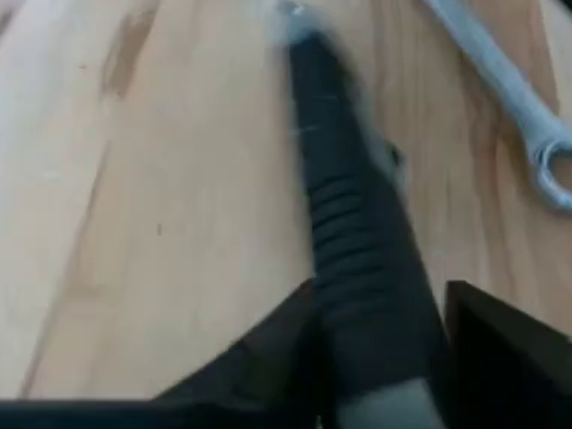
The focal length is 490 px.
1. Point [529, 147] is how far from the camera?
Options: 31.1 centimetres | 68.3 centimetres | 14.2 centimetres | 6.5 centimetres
14.2 centimetres
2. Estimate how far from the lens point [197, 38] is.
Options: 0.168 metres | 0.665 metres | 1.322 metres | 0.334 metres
0.168 metres
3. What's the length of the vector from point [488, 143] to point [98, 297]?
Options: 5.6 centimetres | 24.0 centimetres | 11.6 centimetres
11.6 centimetres
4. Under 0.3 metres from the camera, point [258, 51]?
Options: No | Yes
Yes
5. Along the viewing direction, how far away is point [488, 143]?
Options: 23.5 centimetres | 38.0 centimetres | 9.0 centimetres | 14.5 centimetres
14.5 centimetres
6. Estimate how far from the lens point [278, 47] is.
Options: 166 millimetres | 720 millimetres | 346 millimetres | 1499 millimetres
166 millimetres
